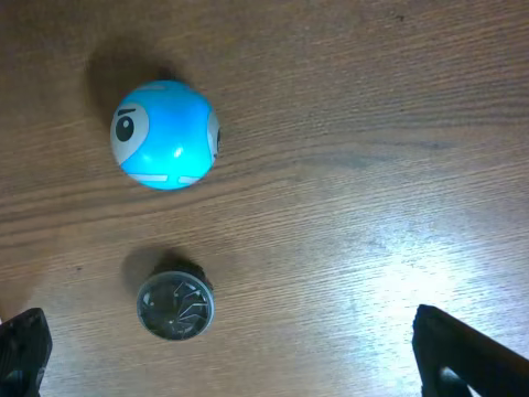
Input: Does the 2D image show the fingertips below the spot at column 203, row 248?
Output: yes
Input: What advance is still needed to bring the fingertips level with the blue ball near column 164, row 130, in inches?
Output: around 4.0 inches
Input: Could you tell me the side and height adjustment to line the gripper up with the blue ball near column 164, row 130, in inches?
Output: left: 1.1 inches, up: 1.1 inches
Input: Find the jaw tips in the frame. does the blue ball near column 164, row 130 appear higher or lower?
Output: higher
